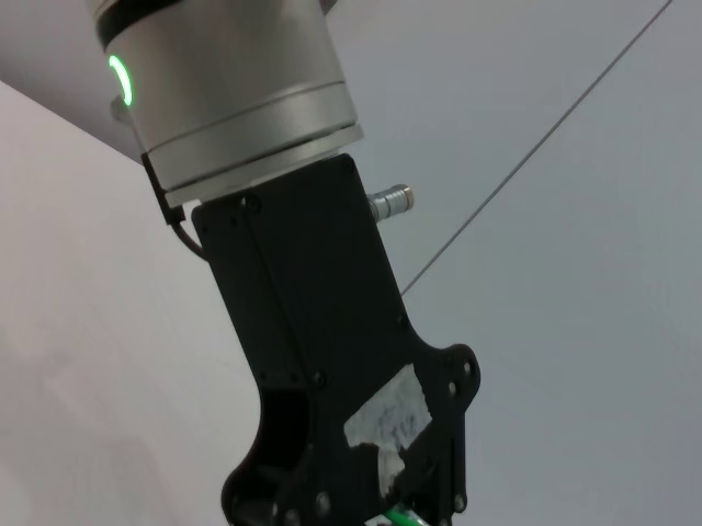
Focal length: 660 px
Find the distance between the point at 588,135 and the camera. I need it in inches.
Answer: The camera is 19.0 in from the point at 588,135.
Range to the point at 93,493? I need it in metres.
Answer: The point at 93,493 sits about 0.282 m away.
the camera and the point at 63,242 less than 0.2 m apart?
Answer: no
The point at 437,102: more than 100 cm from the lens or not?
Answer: no
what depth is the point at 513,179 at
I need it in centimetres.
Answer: I'd estimate 50.8 cm.
